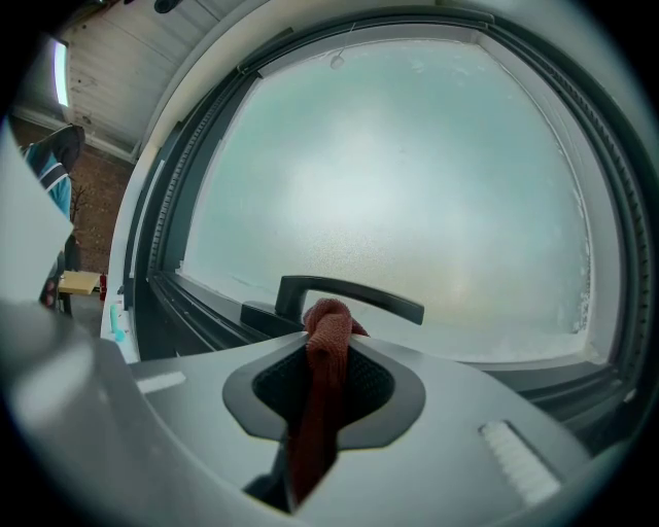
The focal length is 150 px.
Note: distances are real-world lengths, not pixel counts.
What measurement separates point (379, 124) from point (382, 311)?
0.246 meters

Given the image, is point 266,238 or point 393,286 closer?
point 393,286

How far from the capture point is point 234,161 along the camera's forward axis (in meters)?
0.289

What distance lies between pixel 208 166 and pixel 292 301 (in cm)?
47.3

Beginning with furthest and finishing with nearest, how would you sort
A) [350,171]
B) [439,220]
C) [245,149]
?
[245,149]
[350,171]
[439,220]

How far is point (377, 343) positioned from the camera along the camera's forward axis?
85 millimetres

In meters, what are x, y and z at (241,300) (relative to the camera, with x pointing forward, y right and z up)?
(0.214, -0.136, -0.066)

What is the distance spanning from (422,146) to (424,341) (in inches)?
8.79

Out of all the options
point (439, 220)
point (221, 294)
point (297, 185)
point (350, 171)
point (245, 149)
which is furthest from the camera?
point (245, 149)

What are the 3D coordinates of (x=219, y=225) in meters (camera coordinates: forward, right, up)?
(0.265, -0.217, 0.061)

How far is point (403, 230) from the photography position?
15.1 centimetres

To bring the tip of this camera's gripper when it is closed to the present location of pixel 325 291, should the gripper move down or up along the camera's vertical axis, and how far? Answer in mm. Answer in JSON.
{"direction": "up", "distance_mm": 24}

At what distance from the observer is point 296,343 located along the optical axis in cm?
8.6

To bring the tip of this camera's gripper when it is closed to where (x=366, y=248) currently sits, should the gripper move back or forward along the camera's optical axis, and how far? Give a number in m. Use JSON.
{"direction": "forward", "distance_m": 0.055}

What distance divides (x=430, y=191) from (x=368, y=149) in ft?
0.319

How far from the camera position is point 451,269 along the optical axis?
12.9cm

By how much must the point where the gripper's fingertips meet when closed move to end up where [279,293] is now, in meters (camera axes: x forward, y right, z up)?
(0.037, -0.042, 0.017)

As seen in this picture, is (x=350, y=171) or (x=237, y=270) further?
(x=237, y=270)

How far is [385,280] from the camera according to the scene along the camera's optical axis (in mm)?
151

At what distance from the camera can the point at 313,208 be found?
0.191 metres

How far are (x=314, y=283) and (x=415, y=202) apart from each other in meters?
0.134

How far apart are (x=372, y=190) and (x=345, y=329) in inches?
5.89

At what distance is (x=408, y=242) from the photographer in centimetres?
14.8

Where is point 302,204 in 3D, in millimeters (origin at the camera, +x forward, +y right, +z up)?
(198, -37, 70)

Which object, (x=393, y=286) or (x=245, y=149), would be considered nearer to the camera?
(x=393, y=286)

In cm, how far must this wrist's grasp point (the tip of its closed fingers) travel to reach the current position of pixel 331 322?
1.9

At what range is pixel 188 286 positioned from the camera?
0.772 feet
